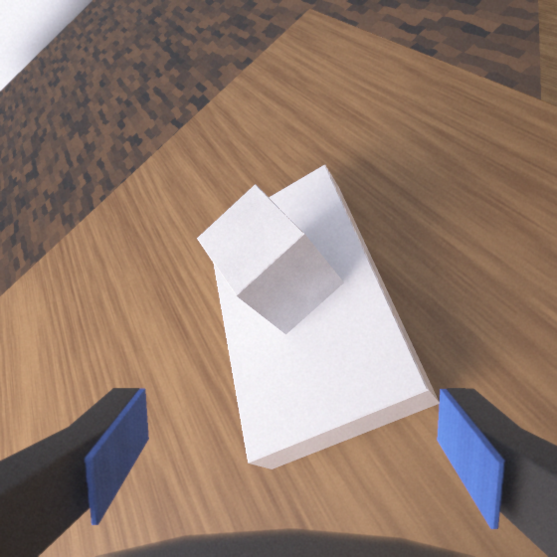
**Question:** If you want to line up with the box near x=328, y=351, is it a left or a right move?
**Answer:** right

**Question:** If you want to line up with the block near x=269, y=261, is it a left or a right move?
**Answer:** left

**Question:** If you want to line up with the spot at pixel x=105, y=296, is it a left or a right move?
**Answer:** left

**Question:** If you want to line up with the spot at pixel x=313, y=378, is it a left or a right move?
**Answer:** right

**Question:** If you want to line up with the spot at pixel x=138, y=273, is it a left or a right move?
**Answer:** left

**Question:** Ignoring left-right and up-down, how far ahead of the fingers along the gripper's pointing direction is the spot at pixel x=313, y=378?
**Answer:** 12.0 cm

